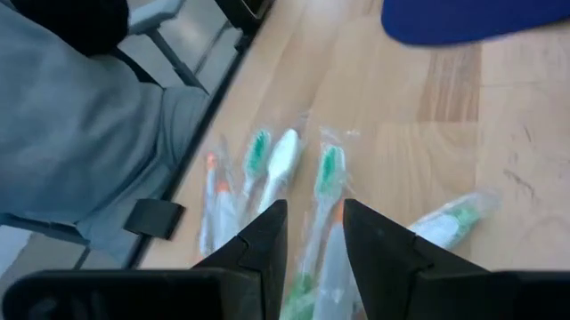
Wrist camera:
How far apart are pixel (477, 108) and pixel (383, 170) in real space, point to point? In centimeters, please. Answer: My estimate is 5.2 cm.
Pixel (545, 15) — depth? In centimeters, please. Answer: 14.3 cm.
What's the distance to pixel (533, 17) from the camera position? In centimeters, please. Answer: It's about 14.5 cm away.
What's the camera depth reading for pixel (383, 170)? In centimeters, please. Answer: Estimated at 14.2 cm.
Compute the depth of pixel (538, 67) in camera coordinates. In centimeters, please. Answer: The depth is 13.1 cm.
Given 30 cm, is pixel (370, 45) nearer the camera than that? Answer: yes
Let me know the depth of pixel (477, 108). In centimeters, please. Answer: It's 13.5 cm away.
Does pixel (495, 177) fall at a range of less than 20 cm from the camera? Answer: yes
